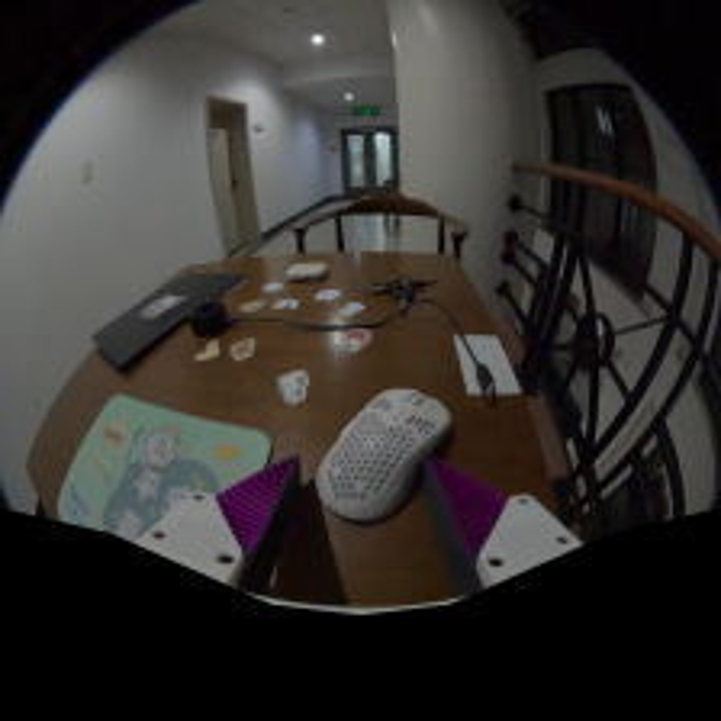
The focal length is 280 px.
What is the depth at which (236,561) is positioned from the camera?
6.4 cm

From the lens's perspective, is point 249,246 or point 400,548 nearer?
point 400,548

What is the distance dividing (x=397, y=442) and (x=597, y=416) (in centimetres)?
76.3

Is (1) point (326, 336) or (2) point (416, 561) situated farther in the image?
(1) point (326, 336)

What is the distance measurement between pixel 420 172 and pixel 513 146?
0.541 metres

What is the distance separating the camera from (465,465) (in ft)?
0.659

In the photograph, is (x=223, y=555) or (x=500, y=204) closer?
(x=223, y=555)

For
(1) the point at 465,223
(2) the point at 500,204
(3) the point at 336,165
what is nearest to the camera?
(1) the point at 465,223

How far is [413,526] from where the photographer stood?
0.544 ft

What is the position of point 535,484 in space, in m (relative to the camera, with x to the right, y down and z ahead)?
(0.141, 0.100, 0.177)

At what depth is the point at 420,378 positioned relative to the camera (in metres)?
0.281

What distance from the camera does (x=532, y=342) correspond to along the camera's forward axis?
100.0 centimetres

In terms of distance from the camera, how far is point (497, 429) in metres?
0.224

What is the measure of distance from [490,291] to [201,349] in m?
1.443

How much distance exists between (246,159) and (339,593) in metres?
3.940

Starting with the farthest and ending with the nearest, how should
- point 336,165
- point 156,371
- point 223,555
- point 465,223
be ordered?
point 336,165 > point 465,223 > point 156,371 > point 223,555

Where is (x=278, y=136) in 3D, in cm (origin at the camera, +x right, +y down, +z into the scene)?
(-129.2, -348.3, 320.1)

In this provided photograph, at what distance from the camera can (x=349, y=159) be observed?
5.409 meters

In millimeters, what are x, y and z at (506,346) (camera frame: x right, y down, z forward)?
(711, -66, 1245)

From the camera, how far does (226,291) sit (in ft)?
1.541

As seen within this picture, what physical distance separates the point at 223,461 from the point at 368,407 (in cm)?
13.1

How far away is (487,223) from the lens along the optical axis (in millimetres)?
1166

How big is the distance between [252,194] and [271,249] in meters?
0.822
